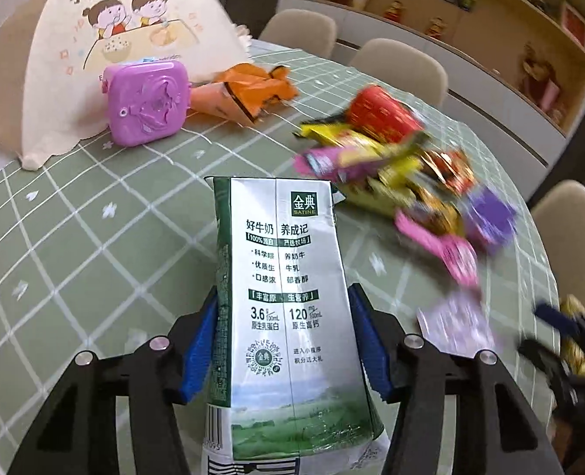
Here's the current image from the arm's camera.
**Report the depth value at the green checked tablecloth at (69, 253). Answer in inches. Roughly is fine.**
roughly 6 inches

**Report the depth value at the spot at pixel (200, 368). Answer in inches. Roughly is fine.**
roughly 3 inches

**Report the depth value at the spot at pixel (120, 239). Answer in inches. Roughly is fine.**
roughly 6 inches

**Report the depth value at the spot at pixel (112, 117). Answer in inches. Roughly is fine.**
roughly 7 inches

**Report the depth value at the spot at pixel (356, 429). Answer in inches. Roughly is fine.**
roughly 3 inches

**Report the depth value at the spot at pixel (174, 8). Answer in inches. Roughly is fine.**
roughly 9 inches

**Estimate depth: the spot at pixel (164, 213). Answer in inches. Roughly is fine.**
roughly 7 inches

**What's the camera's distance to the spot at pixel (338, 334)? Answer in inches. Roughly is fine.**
roughly 4 inches

